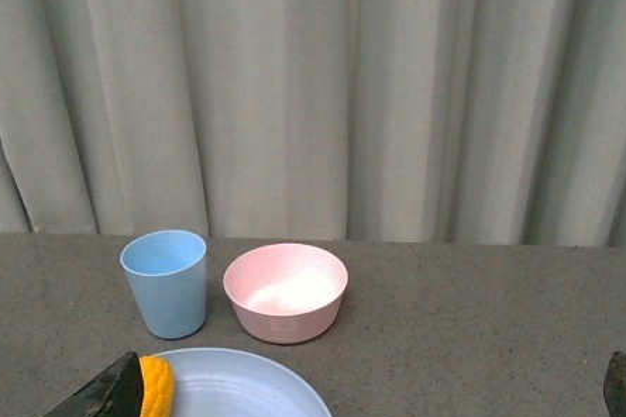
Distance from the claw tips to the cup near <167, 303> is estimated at 43 cm.
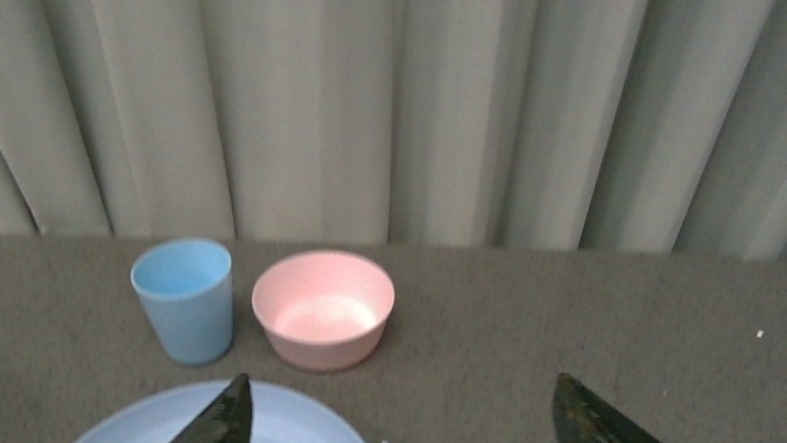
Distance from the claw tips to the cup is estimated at 39 cm.
